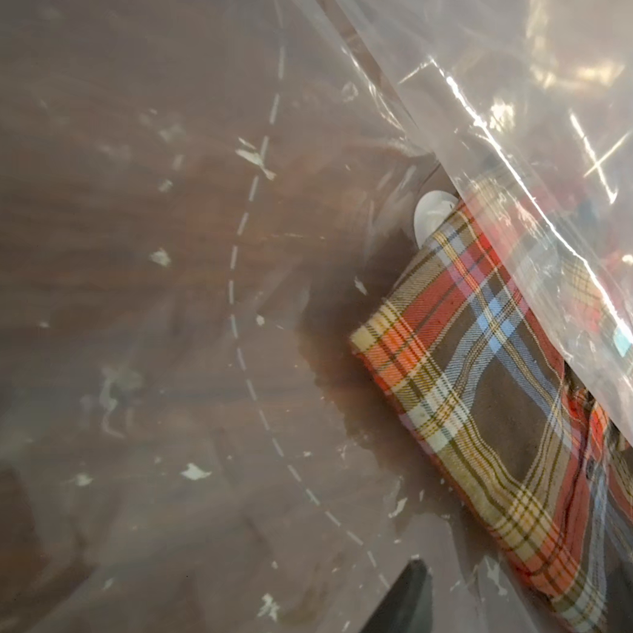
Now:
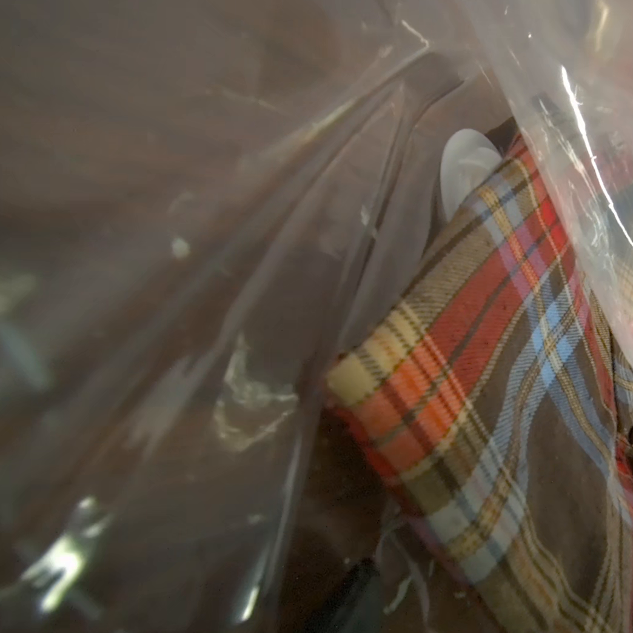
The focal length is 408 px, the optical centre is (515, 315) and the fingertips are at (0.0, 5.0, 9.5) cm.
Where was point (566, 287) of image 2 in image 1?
[505, 288]
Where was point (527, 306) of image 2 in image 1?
[470, 301]
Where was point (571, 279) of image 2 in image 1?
[509, 283]
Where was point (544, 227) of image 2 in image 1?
[483, 251]
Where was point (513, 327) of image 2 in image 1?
[459, 314]
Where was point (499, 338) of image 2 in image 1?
[448, 320]
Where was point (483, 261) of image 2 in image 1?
[436, 276]
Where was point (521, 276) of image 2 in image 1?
[465, 283]
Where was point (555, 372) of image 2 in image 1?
[501, 343]
